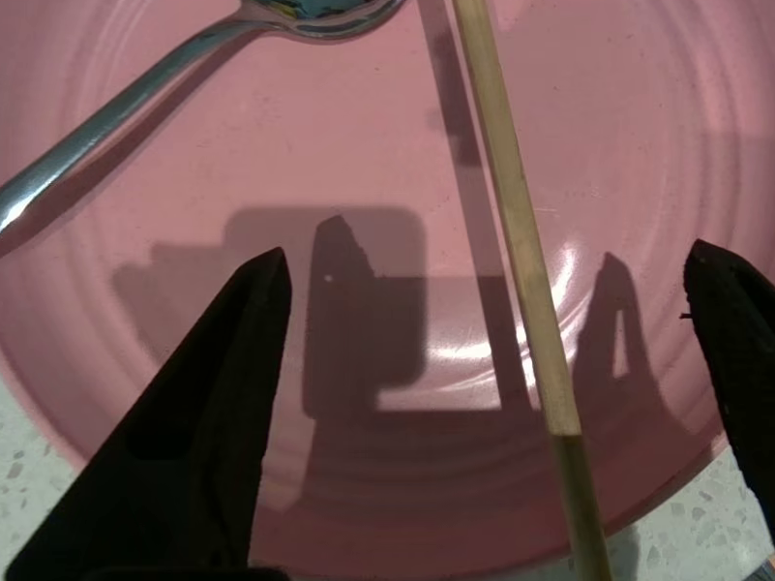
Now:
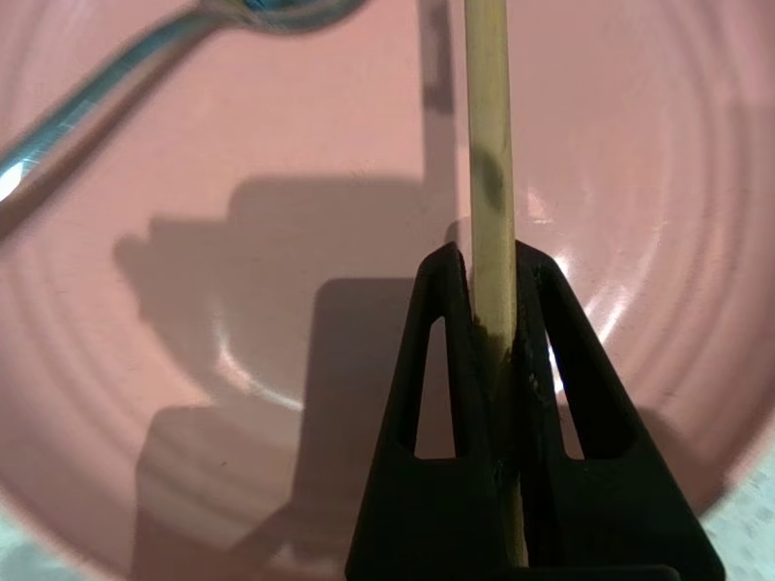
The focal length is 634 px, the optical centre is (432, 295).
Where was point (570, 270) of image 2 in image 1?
[578, 253]
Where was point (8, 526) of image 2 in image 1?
[55, 487]
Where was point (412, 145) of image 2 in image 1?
[434, 141]
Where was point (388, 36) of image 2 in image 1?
[413, 43]
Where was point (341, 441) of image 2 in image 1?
[367, 409]
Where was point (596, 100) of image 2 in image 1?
[601, 102]
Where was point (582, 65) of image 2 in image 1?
[589, 70]
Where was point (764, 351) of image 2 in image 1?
hidden
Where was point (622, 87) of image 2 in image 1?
[625, 91]
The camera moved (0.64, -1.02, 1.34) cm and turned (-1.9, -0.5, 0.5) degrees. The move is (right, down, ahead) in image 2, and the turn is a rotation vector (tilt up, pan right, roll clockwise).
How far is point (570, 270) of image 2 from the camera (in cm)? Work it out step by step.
In image 1: (578, 253)
Lens distortion: small
With the camera's turn undone = (578, 253) rotated by (1.9, 0.5, -0.5) degrees = (584, 230)
Disparity in y = 230 − 270 = -40 px
Pixels from centre = 230 − 295 = -65 px
Depth = (focal length × move down − pixels from centre × move ahead) / disparity = (634 × (-1.02) − (-65) × 1.34) / (-40) = (-646.68 − (-87.1)) / (-40) = -559.58 / (-40) = 14.0 cm
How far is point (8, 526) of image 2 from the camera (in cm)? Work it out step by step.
In image 1: (55, 487)
Lens distortion: small
With the camera's turn undone = (55, 487) rotated by (1.9, 0.5, -0.5) degrees = (68, 467)
Disparity in x = 68 − 8 = 60 px
Pixels from centre = 68 − 432 = -364 px
Depth = (focal length × move right − pixels from centre × move ahead) / disparity = (634 × 0.64 − (-364) × 1.34) / 60 = (405.76 − (-487.76)) / 60 = 893.52 / 60 = 14.9 cm
